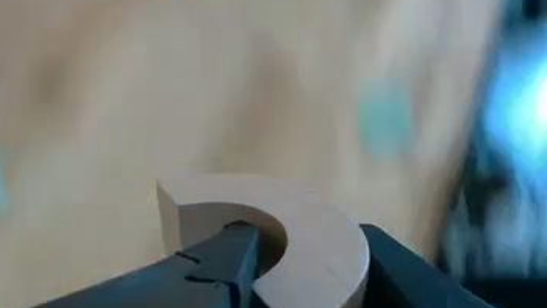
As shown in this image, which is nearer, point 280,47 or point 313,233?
point 313,233

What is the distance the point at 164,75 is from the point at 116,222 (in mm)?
100

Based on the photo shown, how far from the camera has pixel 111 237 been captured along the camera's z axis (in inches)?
11.57

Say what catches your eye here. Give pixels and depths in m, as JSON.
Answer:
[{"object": "pale tan arch-shaped wooden block", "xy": [285, 276], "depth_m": 0.084}]

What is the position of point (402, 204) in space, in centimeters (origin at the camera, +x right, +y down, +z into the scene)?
(11.2, 4.4, 44.6)

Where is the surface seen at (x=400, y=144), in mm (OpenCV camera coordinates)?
(112, -8, 454)

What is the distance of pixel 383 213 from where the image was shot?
0.431 metres

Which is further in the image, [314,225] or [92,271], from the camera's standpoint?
[92,271]

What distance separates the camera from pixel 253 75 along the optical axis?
370 millimetres

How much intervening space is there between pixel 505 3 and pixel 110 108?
1.595ft

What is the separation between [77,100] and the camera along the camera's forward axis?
29.2cm

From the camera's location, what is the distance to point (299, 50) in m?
0.399

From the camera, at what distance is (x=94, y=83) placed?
300 mm

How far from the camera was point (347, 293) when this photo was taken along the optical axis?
82 millimetres

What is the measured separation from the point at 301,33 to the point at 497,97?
0.271 meters

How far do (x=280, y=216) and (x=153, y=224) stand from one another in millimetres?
229

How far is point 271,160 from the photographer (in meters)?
0.369

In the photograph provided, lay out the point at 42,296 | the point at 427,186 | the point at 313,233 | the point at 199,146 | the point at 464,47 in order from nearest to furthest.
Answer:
the point at 313,233
the point at 42,296
the point at 199,146
the point at 427,186
the point at 464,47
